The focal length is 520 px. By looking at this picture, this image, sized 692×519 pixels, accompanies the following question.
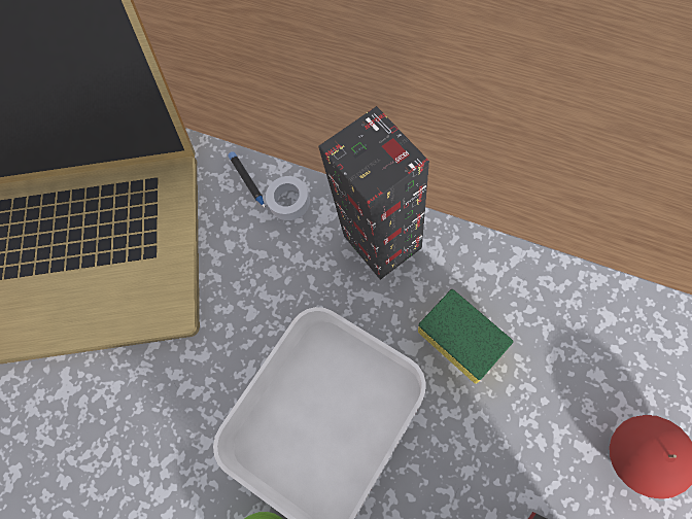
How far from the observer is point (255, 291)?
629mm

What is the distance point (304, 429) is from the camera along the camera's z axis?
0.565 meters

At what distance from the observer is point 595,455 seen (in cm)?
52.6

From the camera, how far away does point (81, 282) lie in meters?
0.644

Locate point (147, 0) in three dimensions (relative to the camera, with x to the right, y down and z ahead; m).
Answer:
(-0.680, -0.892, 1.835)

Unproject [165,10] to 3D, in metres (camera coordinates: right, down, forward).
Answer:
(-0.613, -0.847, 1.810)

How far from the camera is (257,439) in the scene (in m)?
0.567

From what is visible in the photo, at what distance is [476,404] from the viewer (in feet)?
1.827

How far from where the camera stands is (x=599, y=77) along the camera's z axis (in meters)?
1.544

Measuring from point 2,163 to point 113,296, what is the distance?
0.770 feet

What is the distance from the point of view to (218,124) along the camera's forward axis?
162.6 cm

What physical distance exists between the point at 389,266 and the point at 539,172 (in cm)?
102.7

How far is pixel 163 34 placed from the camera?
69.85 inches

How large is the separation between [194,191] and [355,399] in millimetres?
331

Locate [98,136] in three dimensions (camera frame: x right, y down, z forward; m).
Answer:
(-0.306, -0.153, 0.665)

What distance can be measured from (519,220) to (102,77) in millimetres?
1106

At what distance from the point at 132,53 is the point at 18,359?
0.373 metres

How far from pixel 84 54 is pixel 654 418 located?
707mm
